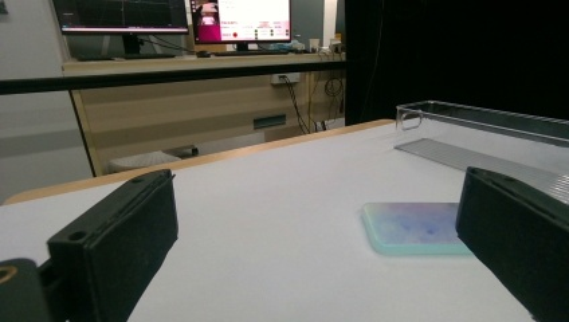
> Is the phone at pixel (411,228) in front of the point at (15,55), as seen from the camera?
yes
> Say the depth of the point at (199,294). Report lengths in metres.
The camera is 0.216 m from the point at (199,294).
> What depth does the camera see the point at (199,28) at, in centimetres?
It's 172.0 cm away.
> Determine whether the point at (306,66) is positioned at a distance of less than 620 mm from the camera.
no
